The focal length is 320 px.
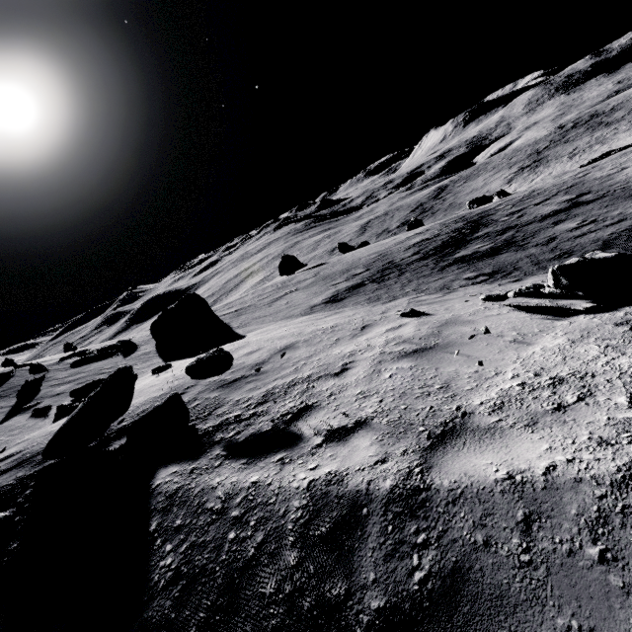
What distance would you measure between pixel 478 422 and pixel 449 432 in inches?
11.7

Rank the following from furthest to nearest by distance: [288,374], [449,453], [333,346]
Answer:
[333,346] > [288,374] > [449,453]

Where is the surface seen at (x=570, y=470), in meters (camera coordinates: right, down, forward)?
(1.69, 1.03, 2.11)

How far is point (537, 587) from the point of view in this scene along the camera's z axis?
179 centimetres

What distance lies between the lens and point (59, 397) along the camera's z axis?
11.3 m

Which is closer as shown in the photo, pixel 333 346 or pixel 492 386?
pixel 492 386

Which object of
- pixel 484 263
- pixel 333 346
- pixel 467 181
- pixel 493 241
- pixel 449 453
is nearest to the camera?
pixel 449 453

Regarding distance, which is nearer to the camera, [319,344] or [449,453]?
[449,453]

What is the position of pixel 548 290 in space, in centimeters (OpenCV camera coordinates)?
(446, -48, 606)

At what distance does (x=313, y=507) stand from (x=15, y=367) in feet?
72.7

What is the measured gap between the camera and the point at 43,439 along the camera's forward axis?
24.6 feet

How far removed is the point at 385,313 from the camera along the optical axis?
9.28 m

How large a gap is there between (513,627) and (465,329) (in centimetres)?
507

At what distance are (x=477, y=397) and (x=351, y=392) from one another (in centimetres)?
172

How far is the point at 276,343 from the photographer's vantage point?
366 inches

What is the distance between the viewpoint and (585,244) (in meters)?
11.6

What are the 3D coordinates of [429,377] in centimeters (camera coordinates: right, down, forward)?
(162, 88, 452)

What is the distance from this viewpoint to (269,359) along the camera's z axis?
8016mm

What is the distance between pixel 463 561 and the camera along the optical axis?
2.04 meters

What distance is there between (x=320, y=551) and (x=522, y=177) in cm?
6616

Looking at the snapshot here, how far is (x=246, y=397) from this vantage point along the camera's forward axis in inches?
239

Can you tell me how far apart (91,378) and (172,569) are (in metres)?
12.5

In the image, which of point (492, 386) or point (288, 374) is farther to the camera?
point (288, 374)
